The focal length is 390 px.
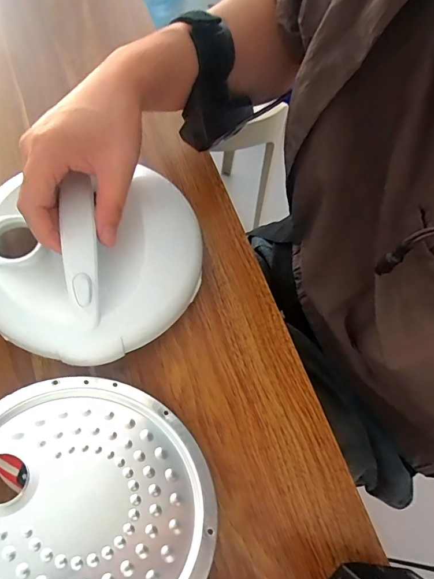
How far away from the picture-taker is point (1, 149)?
1.384 feet

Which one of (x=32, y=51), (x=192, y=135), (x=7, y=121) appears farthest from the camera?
(x=32, y=51)

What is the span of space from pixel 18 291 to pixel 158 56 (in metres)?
0.212

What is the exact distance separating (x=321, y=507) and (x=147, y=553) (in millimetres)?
142

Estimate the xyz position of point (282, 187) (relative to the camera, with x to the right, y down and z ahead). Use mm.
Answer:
(139, -224, 1015)

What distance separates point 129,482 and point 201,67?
0.336m

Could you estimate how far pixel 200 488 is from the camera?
260 mm

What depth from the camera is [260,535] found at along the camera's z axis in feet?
0.919

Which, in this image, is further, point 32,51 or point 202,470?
point 32,51

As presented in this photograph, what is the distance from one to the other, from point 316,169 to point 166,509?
27.0cm

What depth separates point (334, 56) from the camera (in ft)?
0.905

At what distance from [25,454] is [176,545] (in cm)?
12.0

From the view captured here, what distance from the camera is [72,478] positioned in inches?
9.48

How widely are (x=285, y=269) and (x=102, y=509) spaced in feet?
1.118

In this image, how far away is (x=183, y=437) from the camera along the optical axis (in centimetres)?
28.1

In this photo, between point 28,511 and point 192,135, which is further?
point 192,135

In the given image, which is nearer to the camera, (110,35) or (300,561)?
(300,561)

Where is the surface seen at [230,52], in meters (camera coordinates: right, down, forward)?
(0.005, -0.195, 0.375)

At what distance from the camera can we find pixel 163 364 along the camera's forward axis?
1.080 ft

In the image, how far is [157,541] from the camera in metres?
0.231

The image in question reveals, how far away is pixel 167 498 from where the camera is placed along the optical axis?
9.90 inches

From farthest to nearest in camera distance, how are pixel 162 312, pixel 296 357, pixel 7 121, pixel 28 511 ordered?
pixel 7 121 > pixel 296 357 > pixel 162 312 > pixel 28 511

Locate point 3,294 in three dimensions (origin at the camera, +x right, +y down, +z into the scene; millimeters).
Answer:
(-168, 6, 284)
